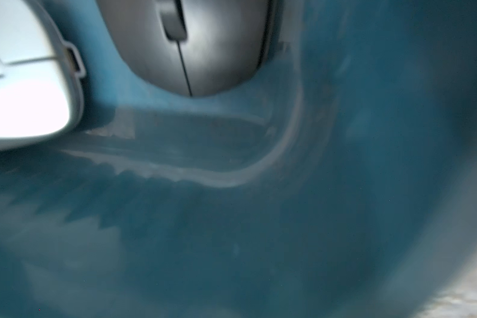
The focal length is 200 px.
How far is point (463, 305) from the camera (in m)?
0.095
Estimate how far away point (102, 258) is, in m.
0.064
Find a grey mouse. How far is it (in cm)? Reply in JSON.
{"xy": [192, 40], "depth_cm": 6.1}
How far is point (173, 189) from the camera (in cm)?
9.0
